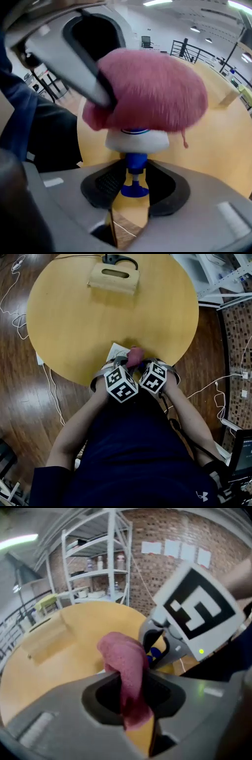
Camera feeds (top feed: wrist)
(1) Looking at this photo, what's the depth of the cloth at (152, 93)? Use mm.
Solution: 46
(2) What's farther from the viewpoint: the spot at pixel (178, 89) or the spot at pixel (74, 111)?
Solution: spot at pixel (74, 111)
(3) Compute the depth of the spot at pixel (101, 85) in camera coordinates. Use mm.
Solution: 62
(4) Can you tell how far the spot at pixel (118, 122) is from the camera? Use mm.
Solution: 72
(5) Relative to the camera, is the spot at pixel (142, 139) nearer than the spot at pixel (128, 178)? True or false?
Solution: true
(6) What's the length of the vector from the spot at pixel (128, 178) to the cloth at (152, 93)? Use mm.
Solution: 150
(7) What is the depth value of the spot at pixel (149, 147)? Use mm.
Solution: 80
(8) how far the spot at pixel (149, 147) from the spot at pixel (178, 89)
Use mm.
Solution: 65
